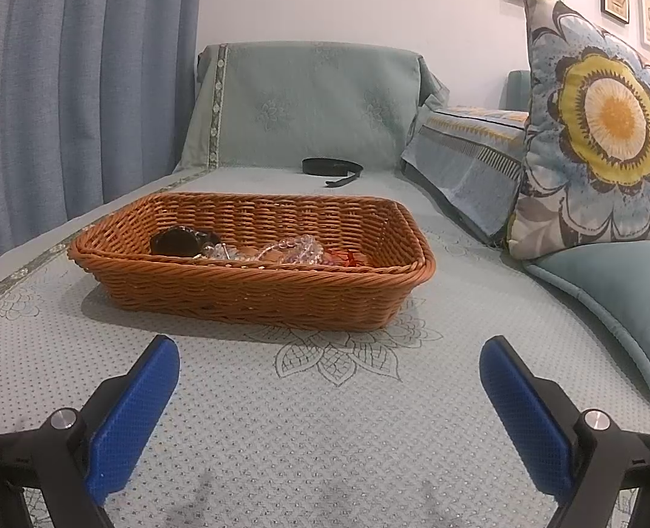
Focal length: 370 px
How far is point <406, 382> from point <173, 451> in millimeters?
roughly 148 millimeters
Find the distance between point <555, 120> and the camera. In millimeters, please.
roughly 368 millimeters
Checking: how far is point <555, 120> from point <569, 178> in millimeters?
roughly 74 millimeters
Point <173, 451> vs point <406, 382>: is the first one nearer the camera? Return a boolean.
true
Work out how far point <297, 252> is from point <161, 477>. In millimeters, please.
roughly 210 millimeters
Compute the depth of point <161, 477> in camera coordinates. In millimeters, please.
roughly 150 millimeters
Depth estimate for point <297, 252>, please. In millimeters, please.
roughly 316 millimeters
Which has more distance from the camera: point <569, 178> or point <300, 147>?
point <300, 147>
